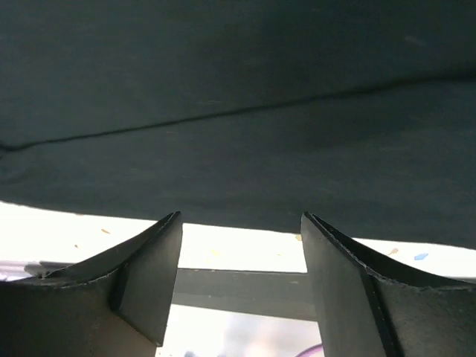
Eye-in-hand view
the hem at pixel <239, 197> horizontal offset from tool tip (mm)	3 left
